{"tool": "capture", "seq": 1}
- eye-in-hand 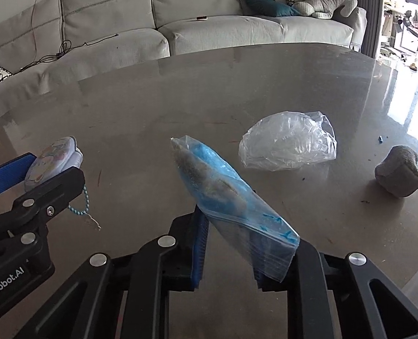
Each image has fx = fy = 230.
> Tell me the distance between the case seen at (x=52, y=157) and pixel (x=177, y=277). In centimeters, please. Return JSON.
{"value_cm": 11.5}
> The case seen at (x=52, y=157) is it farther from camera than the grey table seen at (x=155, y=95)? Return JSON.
{"value": false}
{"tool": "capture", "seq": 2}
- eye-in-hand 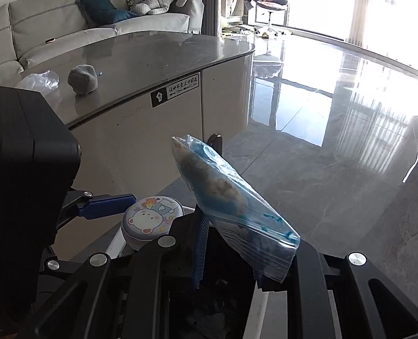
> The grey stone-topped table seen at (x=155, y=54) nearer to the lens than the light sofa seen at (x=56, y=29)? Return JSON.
{"value": true}
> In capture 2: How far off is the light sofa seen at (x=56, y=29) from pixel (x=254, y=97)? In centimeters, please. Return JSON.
{"value_cm": 176.7}
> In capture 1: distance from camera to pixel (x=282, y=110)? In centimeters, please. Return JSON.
{"value_cm": 32.3}
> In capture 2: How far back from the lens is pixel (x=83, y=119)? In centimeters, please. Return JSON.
{"value_cm": 27.5}
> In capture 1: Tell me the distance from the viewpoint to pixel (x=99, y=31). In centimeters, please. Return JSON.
{"value_cm": 128.2}
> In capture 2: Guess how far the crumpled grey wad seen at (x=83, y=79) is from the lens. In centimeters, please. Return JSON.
{"value_cm": 30.2}
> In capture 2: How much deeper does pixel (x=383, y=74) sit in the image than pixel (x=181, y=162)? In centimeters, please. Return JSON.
{"value_cm": 172.1}
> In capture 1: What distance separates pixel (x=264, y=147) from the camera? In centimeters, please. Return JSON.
{"value_cm": 21.1}
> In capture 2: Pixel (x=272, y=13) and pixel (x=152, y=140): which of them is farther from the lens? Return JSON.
{"value": "pixel (x=272, y=13)"}
